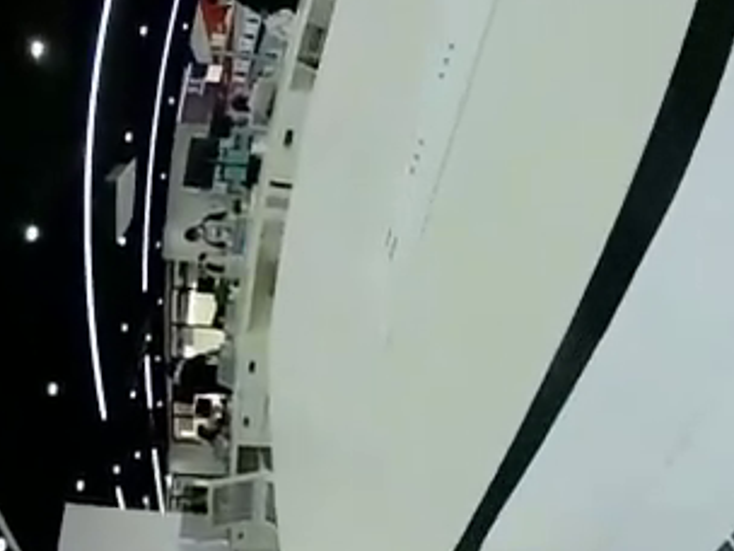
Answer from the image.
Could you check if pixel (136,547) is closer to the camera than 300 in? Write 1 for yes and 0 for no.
1
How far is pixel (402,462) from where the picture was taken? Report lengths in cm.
18.9 cm
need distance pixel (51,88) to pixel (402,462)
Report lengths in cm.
486.6 cm
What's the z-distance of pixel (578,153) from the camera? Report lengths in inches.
4.2 in
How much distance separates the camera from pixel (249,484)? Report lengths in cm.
283.0 cm
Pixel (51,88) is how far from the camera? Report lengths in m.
3.703 m
